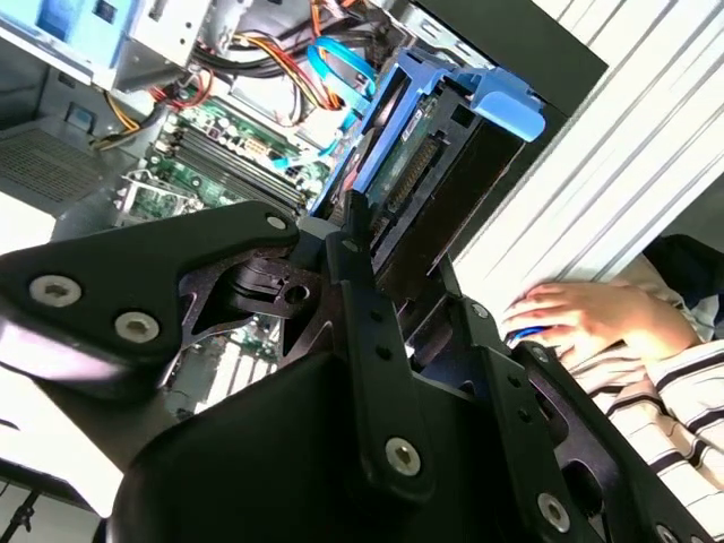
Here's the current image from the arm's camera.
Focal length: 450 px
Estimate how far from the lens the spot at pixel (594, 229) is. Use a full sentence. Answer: The camera is separated from the spot at pixel (594, 229) by 50.3 cm.
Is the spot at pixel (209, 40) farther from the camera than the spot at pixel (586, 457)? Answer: yes
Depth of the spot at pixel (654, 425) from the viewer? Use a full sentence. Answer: The range from the camera to the spot at pixel (654, 425) is 59.9 cm.
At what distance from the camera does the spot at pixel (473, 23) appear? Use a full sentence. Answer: Measured from the camera, the spot at pixel (473, 23) is 24.9 cm away.
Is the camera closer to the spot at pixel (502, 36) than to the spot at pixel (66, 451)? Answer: no
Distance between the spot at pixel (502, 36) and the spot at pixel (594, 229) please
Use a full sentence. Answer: The Euclidean distance from the spot at pixel (502, 36) to the spot at pixel (594, 229) measures 32.2 cm.
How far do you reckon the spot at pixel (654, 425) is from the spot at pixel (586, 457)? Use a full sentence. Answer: distance from the spot at pixel (654, 425) to the spot at pixel (586, 457) is roughly 63.3 cm
